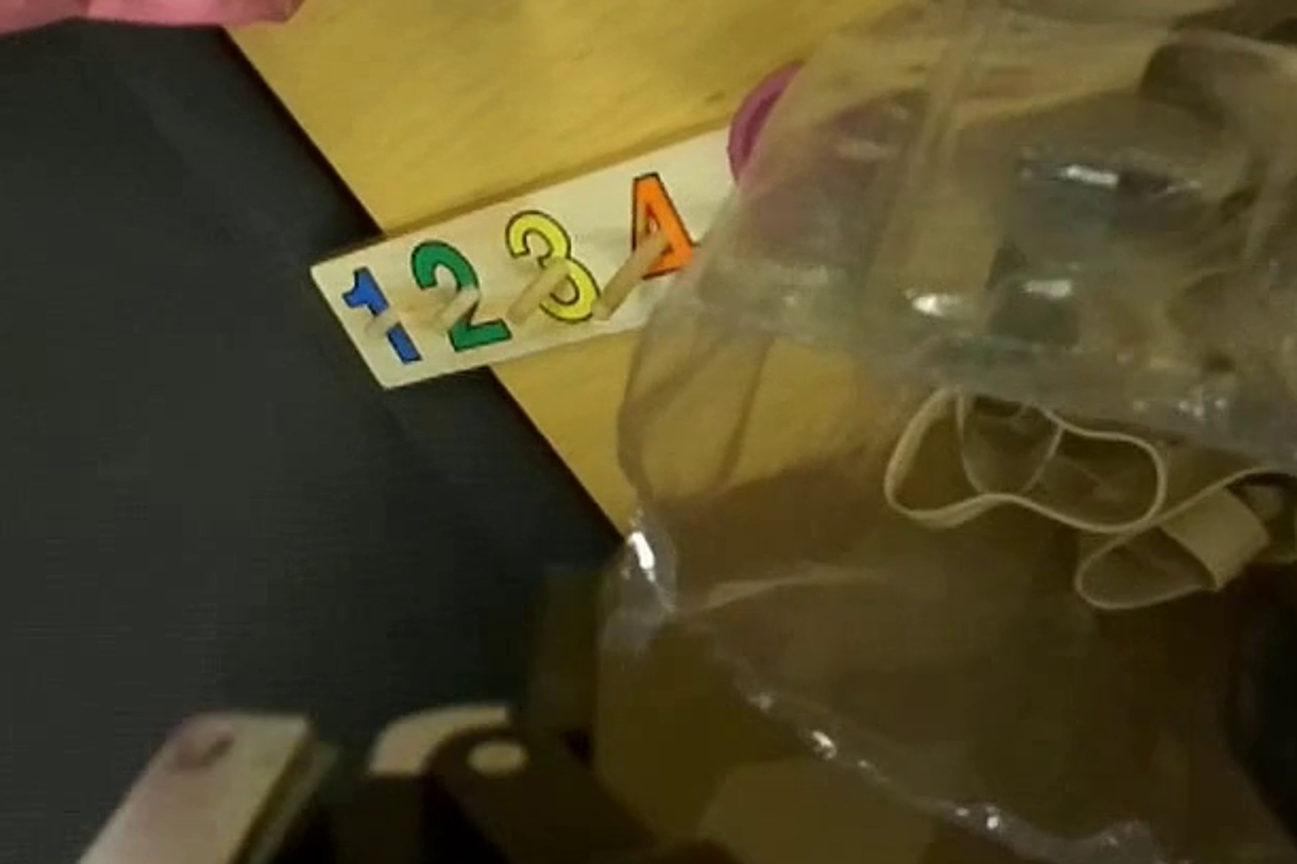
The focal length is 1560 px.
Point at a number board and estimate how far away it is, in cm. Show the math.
Pixel: (523, 262)
Endpoints: (514, 197), (563, 346)
Apparent size = √((563 - 514)² + (346 - 197)²) = 157 px
Real size ≈ 5.3 cm
Depth = focal length · real size / apparent size = 1560 · 5.3 / 157 = 52.7 cm
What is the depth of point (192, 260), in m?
0.527
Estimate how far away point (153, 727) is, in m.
0.490
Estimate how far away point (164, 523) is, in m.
0.504
